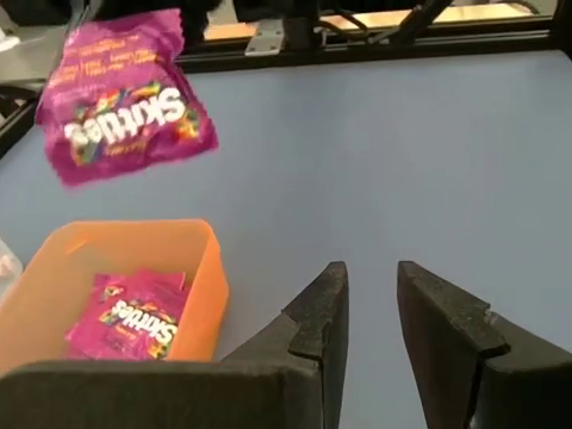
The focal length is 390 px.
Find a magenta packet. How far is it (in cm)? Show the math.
Position in the image: (123, 119)
Opposite edges: (94, 22), (139, 170)
Span in the image = √((139 - 94)² + (170 - 22)²) = 155 px
Real span ≈ 7.3 cm
Distance = focal length · real span / span in the image = 390 · 7.3 / 155 = 18.4 cm
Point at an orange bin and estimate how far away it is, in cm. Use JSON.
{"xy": [168, 246], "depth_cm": 29.2}
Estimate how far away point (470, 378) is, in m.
0.06
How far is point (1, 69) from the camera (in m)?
2.87
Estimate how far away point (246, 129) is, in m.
0.47
